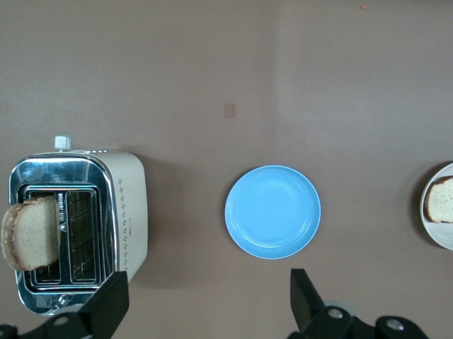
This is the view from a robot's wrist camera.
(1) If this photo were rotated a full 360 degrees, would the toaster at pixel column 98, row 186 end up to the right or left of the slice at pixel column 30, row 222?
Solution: right
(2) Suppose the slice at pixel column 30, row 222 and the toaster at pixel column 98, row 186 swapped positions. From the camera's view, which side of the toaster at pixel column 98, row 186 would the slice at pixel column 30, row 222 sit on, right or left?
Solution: right
